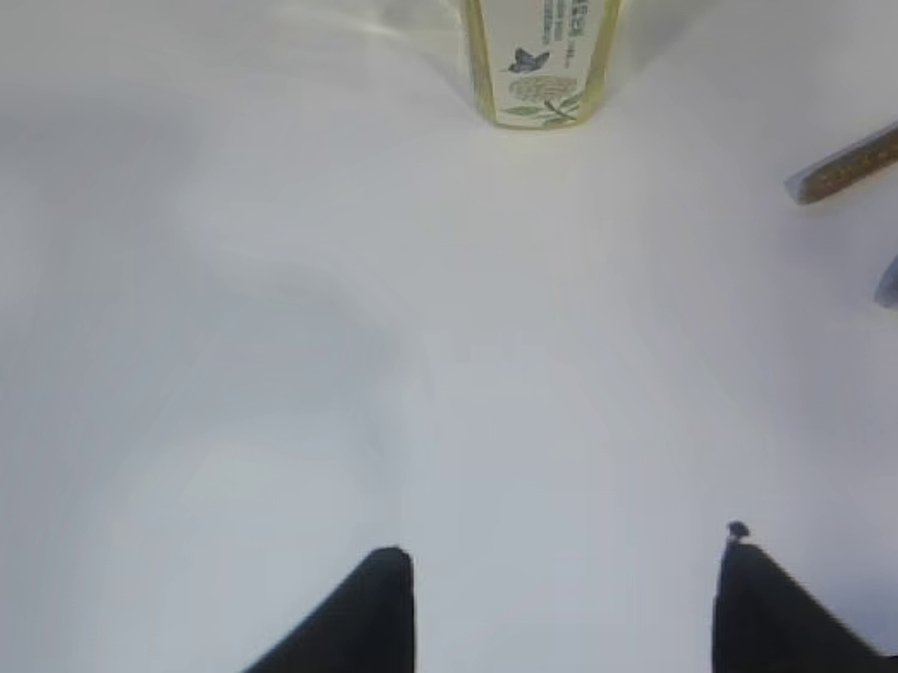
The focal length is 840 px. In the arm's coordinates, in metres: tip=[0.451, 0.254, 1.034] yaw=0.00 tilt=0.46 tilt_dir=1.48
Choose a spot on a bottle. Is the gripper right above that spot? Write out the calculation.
Bottle: pixel (540, 52)
Where the gripper would land: (532, 505)
Gap right in the image ≈ -0.001 m
Gap up in the image ≈ 0.175 m
Image right, in the arm's axes = (cos(yaw), sin(yaw)) = (cos(0.00), sin(0.00)) = (1.000, 0.000)
Image up, in the arm's axes = (-sin(yaw), cos(yaw)) = (0.000, 1.000)
Move = gap right * image right + gap up * image up = -0.001 * (1.000, 0.000) + 0.175 * (0.000, 1.000) = (-0.001, 0.175) m
Goal = tip + move = (0.451, 0.254) + (-0.001, 0.175) = (0.450, 0.429) m
Length of the move = sqrt((-0.001)^2 + 0.175^2) = 0.175 m
Lined up (within 0.02 m)? 0.175 >= 0.02, so no
